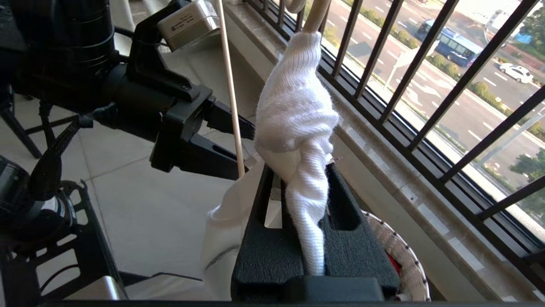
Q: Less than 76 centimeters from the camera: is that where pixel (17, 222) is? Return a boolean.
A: true
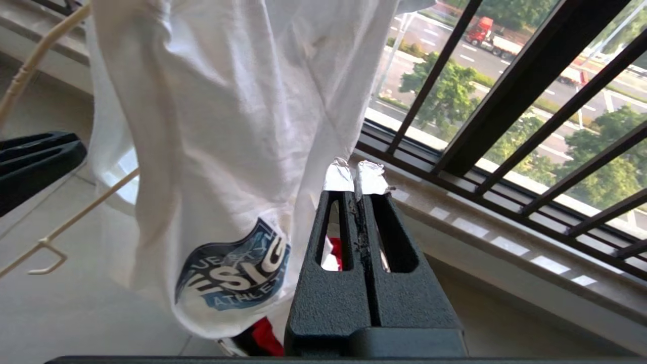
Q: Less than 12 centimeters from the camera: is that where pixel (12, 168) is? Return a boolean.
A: false
